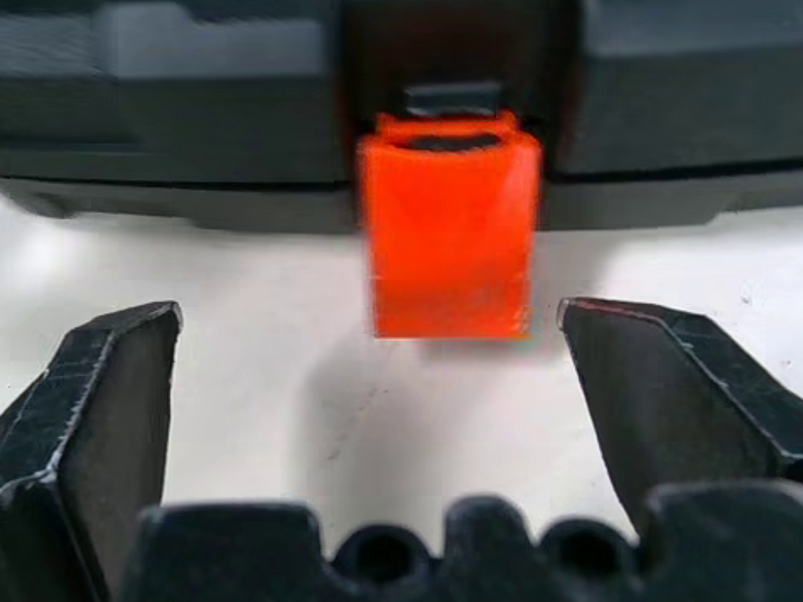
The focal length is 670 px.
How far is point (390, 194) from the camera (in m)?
0.106
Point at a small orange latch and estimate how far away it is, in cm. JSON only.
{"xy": [447, 188], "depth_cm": 10.4}
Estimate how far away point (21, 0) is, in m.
0.111
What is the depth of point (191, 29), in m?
0.104
